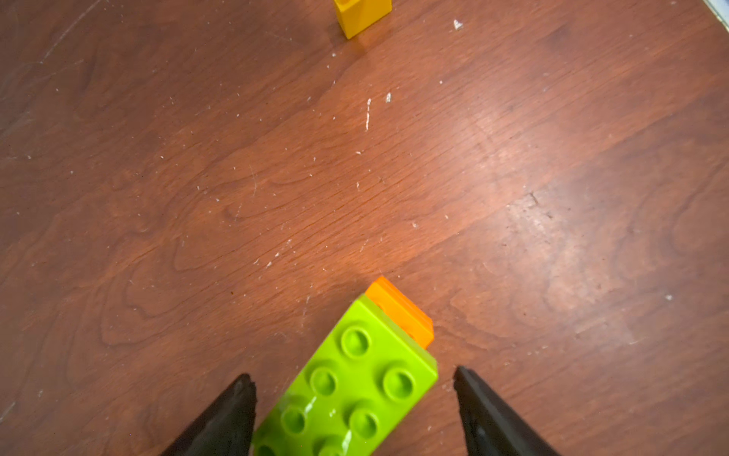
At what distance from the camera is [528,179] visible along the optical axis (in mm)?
140

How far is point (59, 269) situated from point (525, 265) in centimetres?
32.1

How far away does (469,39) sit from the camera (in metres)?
0.148

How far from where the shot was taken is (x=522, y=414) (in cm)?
13.5

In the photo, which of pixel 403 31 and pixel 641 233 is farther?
pixel 403 31

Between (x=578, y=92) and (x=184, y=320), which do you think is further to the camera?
(x=184, y=320)

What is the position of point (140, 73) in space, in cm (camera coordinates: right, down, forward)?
(-16.0, -11.1, 18.6)

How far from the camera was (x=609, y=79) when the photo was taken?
0.446 feet

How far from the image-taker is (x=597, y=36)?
138mm

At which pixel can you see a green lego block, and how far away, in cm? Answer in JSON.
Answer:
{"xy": [355, 387], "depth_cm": 7.9}

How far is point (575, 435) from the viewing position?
13.1 centimetres

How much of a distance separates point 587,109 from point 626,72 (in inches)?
1.00

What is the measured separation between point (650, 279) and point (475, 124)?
0.114 m

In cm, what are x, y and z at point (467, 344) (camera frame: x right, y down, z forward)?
(6.0, 5.7, 14.2)

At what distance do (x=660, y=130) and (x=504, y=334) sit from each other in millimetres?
126

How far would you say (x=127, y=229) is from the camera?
0.594 feet

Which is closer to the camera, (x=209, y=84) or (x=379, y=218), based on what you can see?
(x=379, y=218)

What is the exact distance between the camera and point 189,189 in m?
0.174
